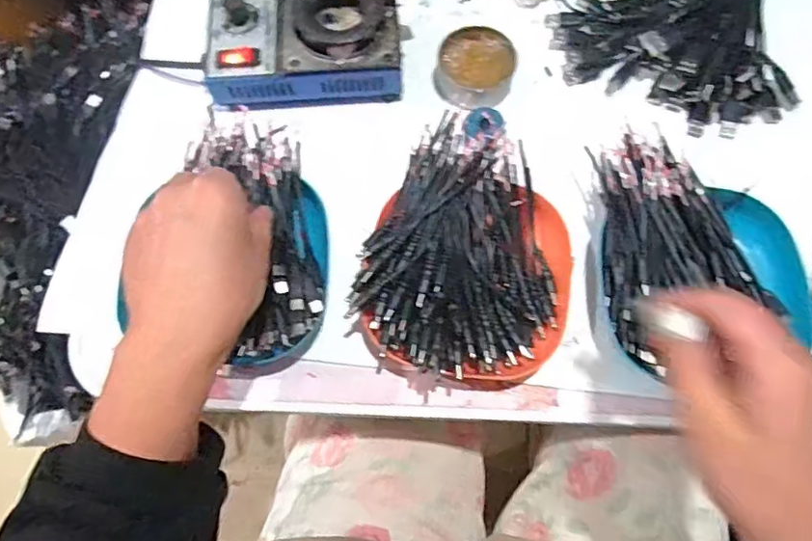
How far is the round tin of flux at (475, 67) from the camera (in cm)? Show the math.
Edge pixels: (434, 67), (516, 67)
Actual span ≈ 6.7 cm
Span in pixels = 516 - 434 = 82 px
Focal length ≈ 590 px
Depth = focal length × actual span / span in pixels = 590 × 6.7 / 82 = 48.2 cm
